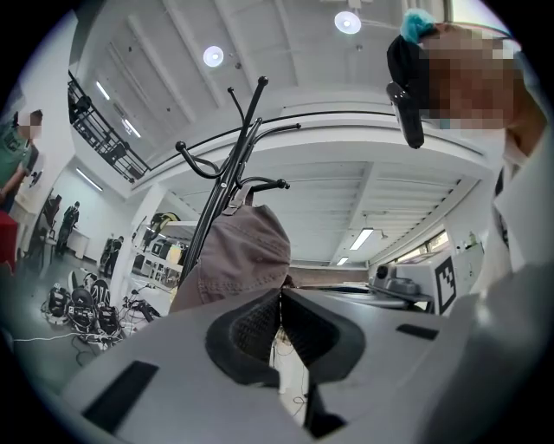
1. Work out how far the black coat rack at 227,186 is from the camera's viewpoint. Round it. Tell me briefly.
In this image, the depth of the black coat rack at 227,186 is roughly 27 cm.
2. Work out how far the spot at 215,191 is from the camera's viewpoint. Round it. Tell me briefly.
In this image, the depth of the spot at 215,191 is roughly 26 cm.
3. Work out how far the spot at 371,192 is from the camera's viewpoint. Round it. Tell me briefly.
In this image, the depth of the spot at 371,192 is roughly 188 cm.
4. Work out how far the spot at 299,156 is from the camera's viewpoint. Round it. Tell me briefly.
In this image, the depth of the spot at 299,156 is roughly 127 cm.
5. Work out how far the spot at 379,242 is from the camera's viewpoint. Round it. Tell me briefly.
In this image, the depth of the spot at 379,242 is roughly 354 cm.
